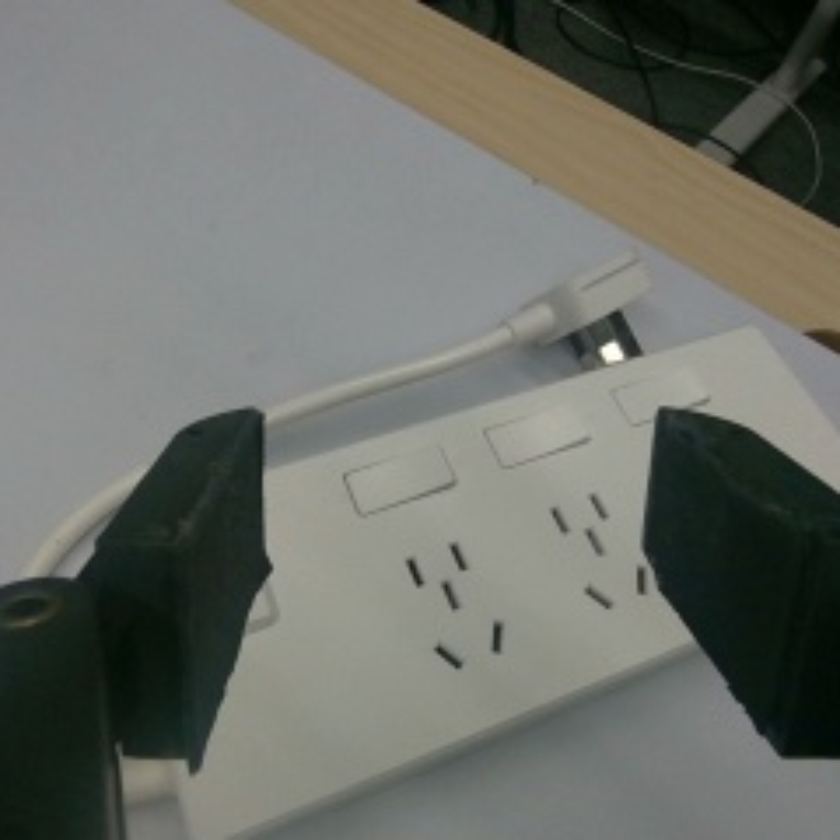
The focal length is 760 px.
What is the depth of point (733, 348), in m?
0.247
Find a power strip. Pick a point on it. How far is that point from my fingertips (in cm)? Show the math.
Where the fingertips would meet: at (446, 477), depth ~ 11.2 cm
Power strip: at (523, 579), depth ~ 20.1 cm
Ahead = object depth - fingertip depth = 20.1 - 11.2 = 8.9 cm
Right of the fingertips ~ 2.7 cm
Down from the fingertips ~ 3.4 cm
Distance = sqrt(ahead**2 + right**2 + down**2) = sqrt(8.9**2 + 2.7**2 + 3.4**2) = 9.9 cm
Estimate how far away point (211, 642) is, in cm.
7.8
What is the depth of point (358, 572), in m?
0.198
